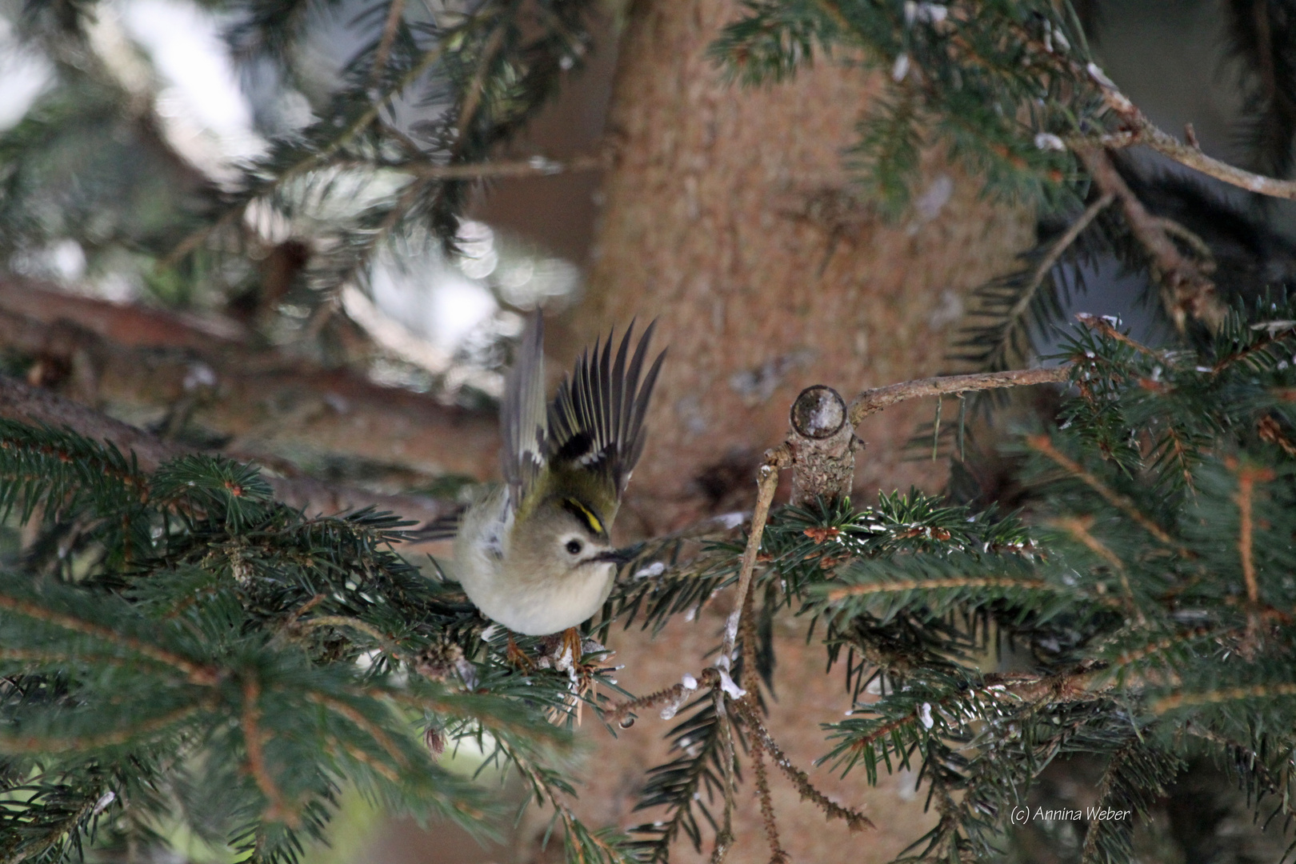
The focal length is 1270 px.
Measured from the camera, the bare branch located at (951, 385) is two hundred fifty-nine millimetres away.
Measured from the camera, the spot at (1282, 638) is two hundred fifteen millimetres away.
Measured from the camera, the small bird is three hundred fifty-three millimetres away.
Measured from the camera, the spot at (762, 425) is four hundred millimetres away.
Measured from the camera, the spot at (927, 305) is four hundred millimetres away.
